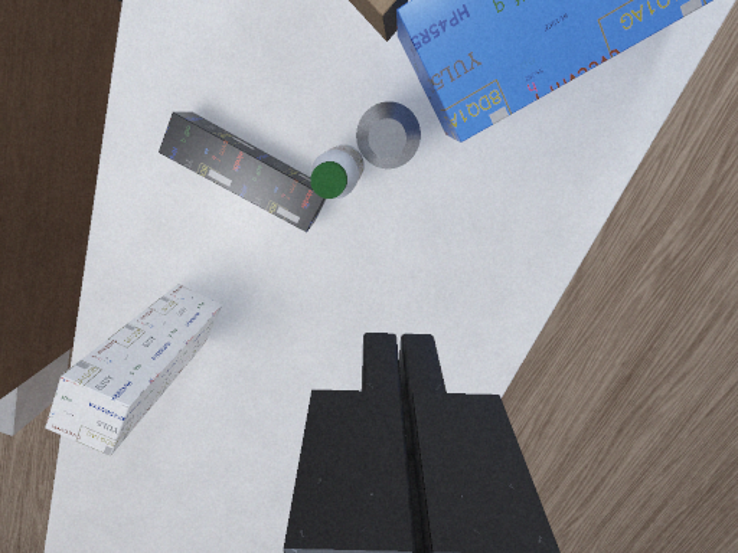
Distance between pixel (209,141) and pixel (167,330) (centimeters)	19.7
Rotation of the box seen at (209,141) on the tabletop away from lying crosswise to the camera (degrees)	29
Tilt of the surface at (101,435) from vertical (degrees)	90
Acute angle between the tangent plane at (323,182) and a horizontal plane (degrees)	0
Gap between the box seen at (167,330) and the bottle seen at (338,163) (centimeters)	20.7
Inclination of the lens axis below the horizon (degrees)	69
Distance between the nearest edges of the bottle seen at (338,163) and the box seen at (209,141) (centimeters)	0.8
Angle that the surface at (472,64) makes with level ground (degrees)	0
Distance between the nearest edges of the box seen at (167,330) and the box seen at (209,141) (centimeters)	14.9
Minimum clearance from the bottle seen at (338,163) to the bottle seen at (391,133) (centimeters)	1.0
